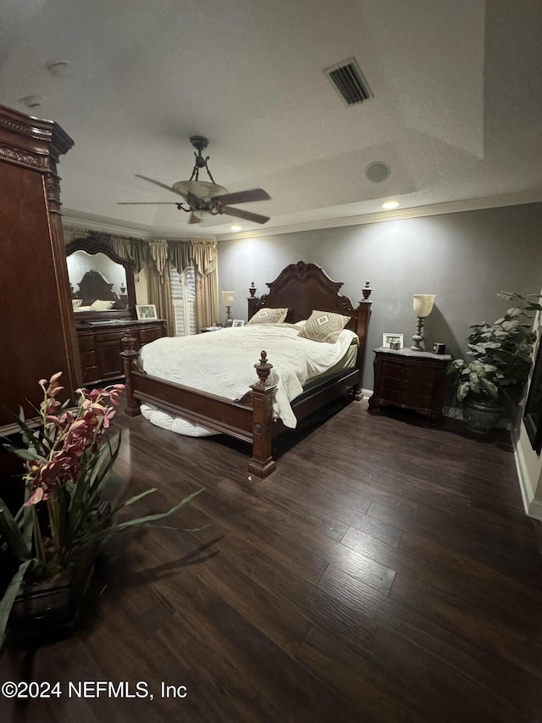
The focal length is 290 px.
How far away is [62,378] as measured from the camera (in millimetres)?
1311

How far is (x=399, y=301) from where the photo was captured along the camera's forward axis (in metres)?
3.63

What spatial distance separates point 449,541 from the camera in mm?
1638

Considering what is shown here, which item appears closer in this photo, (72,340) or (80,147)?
(72,340)

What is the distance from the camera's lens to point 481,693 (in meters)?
1.00

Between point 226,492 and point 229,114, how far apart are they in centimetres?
263

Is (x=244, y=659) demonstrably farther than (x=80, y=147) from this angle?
No

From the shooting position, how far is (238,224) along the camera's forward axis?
438cm

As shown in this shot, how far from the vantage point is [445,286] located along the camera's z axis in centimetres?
329

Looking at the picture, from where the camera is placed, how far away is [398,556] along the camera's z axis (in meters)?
1.54

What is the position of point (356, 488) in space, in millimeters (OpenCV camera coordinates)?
(623, 921, 2082)

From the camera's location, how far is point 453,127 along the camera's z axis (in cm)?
185

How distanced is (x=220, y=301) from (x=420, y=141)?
4.12 m

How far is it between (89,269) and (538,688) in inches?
223

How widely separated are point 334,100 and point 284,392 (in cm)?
200

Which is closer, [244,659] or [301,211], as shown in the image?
[244,659]

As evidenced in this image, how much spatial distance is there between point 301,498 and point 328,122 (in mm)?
2672

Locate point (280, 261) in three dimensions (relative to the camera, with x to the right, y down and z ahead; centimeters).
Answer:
(16, -160, 461)

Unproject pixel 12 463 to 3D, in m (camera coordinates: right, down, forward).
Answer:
(-1.13, 0.44, 1.25)

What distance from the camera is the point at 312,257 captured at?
4.27 meters

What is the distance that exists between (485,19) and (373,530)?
8.06 feet

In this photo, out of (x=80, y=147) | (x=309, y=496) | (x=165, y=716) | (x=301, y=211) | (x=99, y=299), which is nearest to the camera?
(x=165, y=716)

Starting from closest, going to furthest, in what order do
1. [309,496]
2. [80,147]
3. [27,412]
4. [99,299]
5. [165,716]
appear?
[165,716]
[27,412]
[309,496]
[80,147]
[99,299]
